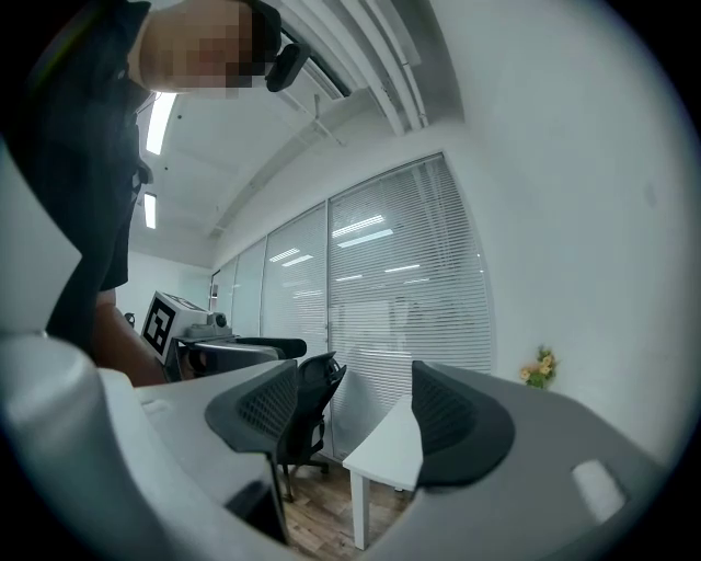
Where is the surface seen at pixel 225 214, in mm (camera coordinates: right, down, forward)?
(-2875, -1525, 3089)

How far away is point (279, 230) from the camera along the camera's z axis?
2034mm

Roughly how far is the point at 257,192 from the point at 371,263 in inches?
115.55

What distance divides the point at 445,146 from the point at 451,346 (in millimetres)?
1458

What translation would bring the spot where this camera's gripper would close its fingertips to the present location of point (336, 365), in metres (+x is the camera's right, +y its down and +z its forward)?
(-0.084, 0.458, 0.839)

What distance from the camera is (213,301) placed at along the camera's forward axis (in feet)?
11.339

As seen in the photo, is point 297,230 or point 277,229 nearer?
point 297,230

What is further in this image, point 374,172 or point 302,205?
point 302,205

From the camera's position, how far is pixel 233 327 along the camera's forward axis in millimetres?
2446

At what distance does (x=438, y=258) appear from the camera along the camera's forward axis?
38.18 inches

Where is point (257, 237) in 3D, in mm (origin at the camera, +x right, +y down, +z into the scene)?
(-1463, -688, 2349)

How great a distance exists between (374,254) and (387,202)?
0.449m

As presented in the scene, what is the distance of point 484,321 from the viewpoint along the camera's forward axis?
0.767m

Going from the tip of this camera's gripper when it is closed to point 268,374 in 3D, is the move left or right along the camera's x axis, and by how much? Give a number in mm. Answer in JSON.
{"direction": "left", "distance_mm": 31}

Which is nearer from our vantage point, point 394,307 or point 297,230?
point 394,307

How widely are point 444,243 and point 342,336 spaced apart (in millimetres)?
983

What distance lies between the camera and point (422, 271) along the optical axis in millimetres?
1015

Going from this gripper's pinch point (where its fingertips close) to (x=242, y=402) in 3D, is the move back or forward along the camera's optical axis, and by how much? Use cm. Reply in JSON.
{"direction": "back", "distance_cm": 6.1}

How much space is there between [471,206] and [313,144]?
7.519 feet

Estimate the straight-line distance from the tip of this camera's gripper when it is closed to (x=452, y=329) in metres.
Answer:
0.983

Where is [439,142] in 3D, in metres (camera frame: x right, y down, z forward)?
(0.711, -1.119, 1.020)

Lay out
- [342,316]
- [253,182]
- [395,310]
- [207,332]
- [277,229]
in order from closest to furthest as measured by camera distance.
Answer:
[207,332] < [395,310] < [342,316] < [277,229] < [253,182]

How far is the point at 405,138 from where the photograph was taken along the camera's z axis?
119.8 cm

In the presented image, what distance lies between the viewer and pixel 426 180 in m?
1.084

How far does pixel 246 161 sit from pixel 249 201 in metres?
1.036

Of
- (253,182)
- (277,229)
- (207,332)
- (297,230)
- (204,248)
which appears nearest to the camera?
(207,332)

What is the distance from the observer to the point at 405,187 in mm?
1171
